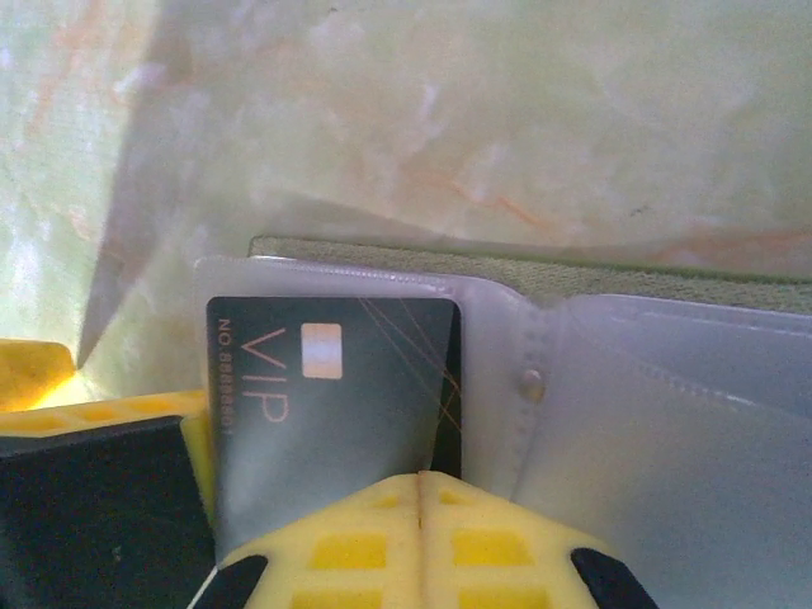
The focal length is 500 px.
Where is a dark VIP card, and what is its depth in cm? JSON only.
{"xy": [334, 390], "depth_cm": 9.8}
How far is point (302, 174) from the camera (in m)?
0.12
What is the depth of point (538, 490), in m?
0.09
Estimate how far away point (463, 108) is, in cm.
9.8
